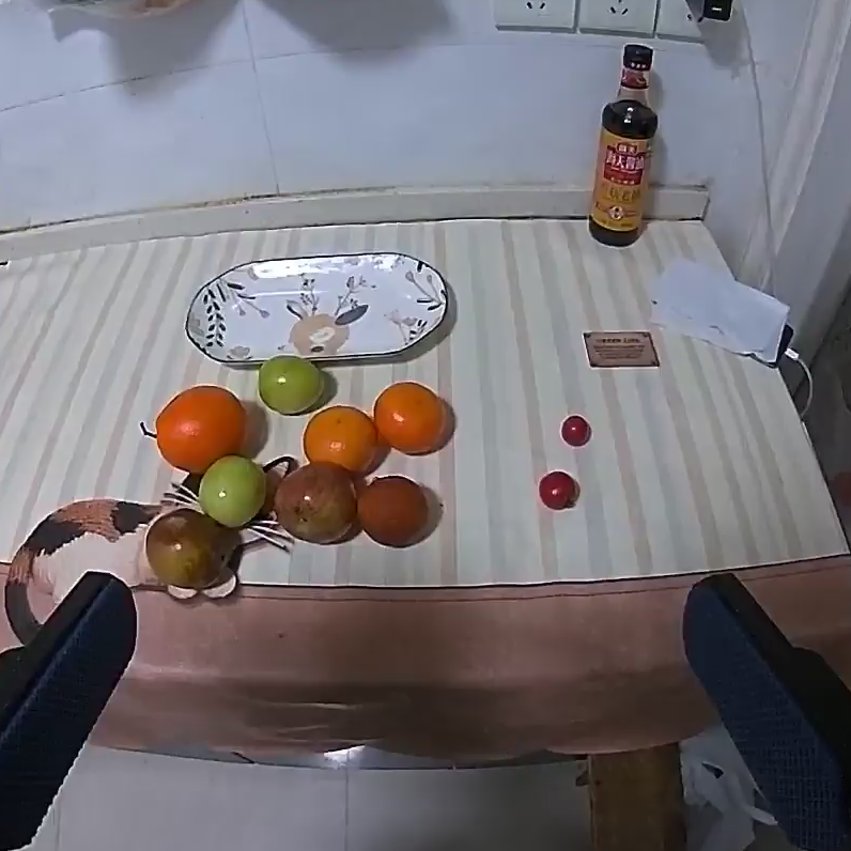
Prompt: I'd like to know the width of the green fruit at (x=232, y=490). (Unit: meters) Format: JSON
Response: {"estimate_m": 0.055}

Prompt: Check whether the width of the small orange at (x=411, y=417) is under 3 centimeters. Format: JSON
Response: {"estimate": false}

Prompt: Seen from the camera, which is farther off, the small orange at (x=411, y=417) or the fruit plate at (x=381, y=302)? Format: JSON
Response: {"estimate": "fruit plate"}

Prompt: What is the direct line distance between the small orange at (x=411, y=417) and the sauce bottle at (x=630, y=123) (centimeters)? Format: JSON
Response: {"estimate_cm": 37.5}

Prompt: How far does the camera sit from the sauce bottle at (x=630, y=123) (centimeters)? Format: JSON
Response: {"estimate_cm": 61.4}

